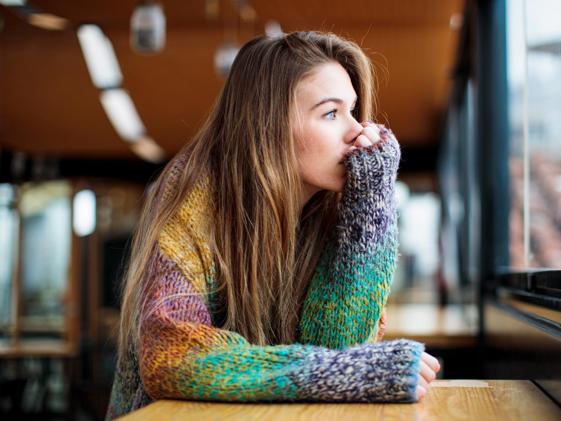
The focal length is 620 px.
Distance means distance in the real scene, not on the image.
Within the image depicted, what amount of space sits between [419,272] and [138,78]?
22.4 ft

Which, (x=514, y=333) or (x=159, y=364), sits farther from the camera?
(x=514, y=333)

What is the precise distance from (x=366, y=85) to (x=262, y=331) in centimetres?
62

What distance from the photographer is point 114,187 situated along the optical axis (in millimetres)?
9740

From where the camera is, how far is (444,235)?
8351 millimetres

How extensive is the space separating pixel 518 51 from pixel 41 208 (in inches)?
223

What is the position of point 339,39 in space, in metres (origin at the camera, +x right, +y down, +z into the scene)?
(0.13, -0.39, 1.41)

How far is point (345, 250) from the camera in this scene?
1.23 metres

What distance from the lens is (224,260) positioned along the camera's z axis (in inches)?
46.4

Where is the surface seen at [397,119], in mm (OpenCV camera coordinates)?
(1514, -1167, 8007)

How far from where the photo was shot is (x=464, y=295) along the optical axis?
16.5 ft

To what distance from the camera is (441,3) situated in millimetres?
4978

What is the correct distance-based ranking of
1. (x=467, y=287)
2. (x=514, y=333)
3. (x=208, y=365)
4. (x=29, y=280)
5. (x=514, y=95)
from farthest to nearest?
(x=29, y=280) > (x=467, y=287) > (x=514, y=95) > (x=514, y=333) > (x=208, y=365)

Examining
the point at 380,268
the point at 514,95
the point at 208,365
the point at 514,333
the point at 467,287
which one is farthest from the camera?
the point at 467,287

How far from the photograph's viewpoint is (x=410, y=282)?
38.5 ft

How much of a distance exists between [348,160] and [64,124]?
22.8 feet

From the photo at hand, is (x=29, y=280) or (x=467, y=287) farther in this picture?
(x=29, y=280)

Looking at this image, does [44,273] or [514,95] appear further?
[44,273]

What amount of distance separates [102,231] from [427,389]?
802cm

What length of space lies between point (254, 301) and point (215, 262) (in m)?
0.11

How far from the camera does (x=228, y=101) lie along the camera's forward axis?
1337mm

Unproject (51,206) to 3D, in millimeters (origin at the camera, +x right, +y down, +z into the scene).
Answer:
(-2517, -39, 6792)

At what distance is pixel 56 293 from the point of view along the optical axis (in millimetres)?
6535
